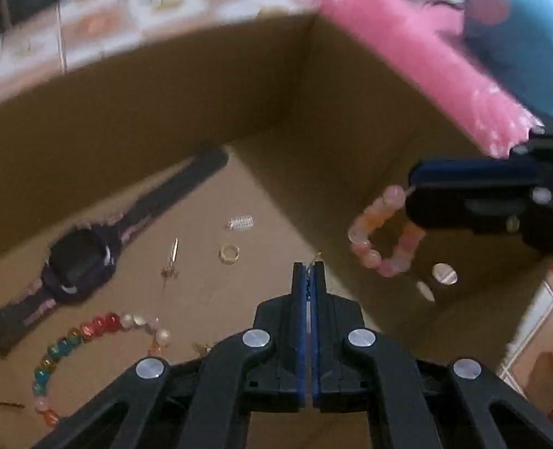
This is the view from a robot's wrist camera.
- The dark purple watch seen at x=80, y=268 or the open cardboard box seen at x=30, y=147: which one is farther away from the camera?
- The dark purple watch.
- Could you figure out which of the point at x=489, y=253 and the silver clasp seen at x=242, y=222 is farther away?
- The silver clasp seen at x=242, y=222.
- depth check: the point at x=333, y=22 vs the point at x=102, y=111, which is farther
- The point at x=333, y=22.
- what depth is the small gold pin seen at x=171, y=260 at
Report lengths in millimeters.
- 212mm.
- I need to know: is the point at x=243, y=310 nearer the camera than the point at x=271, y=382 is? Reply YES or NO.
- NO.
- please estimate depth for the point at x=157, y=218
Report lengths in millimeters.
- 223mm.
- Next, the distance between the dark purple watch seen at x=80, y=268 and the small gold pin seen at x=171, y=260. Report lengths in millimeters.
- 60mm.
- How far apart are the point at x=157, y=218 and the open cardboard box seen at x=30, y=147 in real space, point to point in millimeters?
- 100mm.
